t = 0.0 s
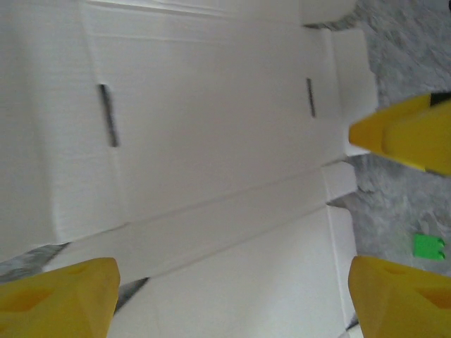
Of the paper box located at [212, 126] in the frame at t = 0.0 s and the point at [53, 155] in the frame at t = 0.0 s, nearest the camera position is the point at [53, 155] in the frame at t = 0.0 s.
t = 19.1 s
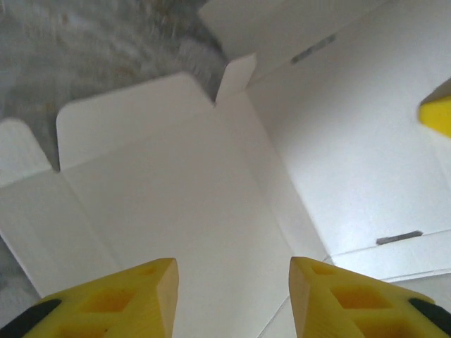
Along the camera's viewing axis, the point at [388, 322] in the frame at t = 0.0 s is 7.1 cm out.
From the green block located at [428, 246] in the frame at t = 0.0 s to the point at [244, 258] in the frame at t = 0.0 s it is 30.2 cm.
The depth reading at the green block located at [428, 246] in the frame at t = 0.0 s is 37.7 cm.
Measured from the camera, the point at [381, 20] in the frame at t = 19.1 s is 21.1 cm away.
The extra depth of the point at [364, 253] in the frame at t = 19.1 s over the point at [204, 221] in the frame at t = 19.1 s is 5.7 cm.
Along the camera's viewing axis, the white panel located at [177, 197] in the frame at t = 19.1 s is 21.3 cm out.
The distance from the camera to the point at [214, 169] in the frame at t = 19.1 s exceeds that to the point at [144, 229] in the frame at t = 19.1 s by 4.8 cm.
